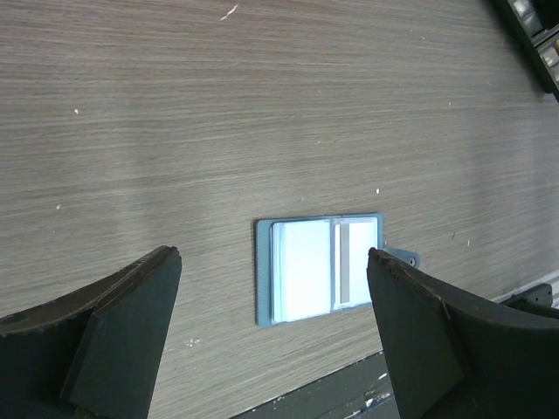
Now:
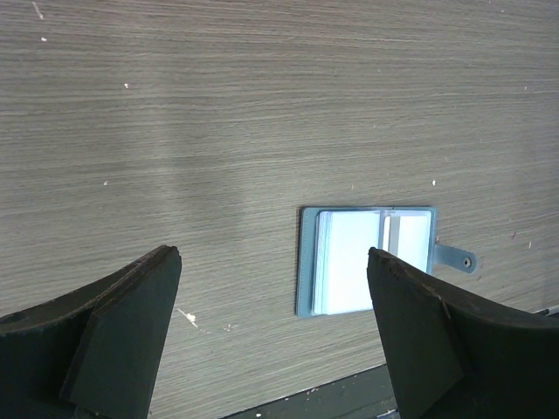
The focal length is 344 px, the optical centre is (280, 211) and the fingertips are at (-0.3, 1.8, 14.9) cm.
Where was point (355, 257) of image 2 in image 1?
[310, 265]
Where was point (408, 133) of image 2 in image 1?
[350, 147]
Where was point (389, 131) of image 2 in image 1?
[333, 145]
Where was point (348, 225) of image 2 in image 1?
[302, 235]
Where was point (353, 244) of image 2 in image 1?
[307, 252]
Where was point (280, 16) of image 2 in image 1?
[224, 44]
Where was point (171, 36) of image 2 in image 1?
[120, 64]
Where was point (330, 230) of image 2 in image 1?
[284, 241]
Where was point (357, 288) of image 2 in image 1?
[315, 294]
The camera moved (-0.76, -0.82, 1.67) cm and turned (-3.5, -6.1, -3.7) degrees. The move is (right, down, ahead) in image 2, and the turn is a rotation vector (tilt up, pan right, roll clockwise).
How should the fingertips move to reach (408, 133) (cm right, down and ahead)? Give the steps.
In image 1: (350, 147)
Lens distortion: small
With the camera's turn undone = (350, 147) rotated by (3.5, 6.1, 3.7) degrees = (395, 129)
Shift in x = 395 - 408 = -13 px
Pixels from centre = 395 - 280 = 115 px
Depth = (focal length * move right - pixels from centre * move ahead) / shift = (344 * (-0.76) - 115 * 1.67) / (-13) = (-261.44 - 192.05) / (-13) = -453.49 / (-13) = 34.9 cm
Right of the camera = (x - centre x) * depth / focal length = (408 - 280) * 34.9 / 344 = 13.0 cm
Down from the camera = (y - centre y) * depth / focal length = (133 - 211) * 34.9 / 344 = -7.9 cm
From the fingertips = (right, down, depth) - fingertips = (13.0, -7.9, 34.9) - (-0.3, 1.8, 14.9) = (13.3, -9.7, 20.0) cm
Is that point where the fingertips would close? no
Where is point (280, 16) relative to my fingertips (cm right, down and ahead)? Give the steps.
In image 1: (224, 44)
Lens distortion: small
With the camera's turn undone = (224, 44) rotated by (3.5, 6.1, 3.7) degrees = (272, 17)
Shift in x = 272 - 280 = -8 px, too small to triangulate
Depth: about 28.3 cm
Right of the camera: about 0.0 cm
Down from the camera: about -16.2 cm
From the fingertips = (right, down, depth) - fingertips = (0.0, -16.2, 28.3) - (-0.3, 1.8, 14.9) = (0.3, -18.0, 13.4) cm
Is that point where the fingertips would close? no
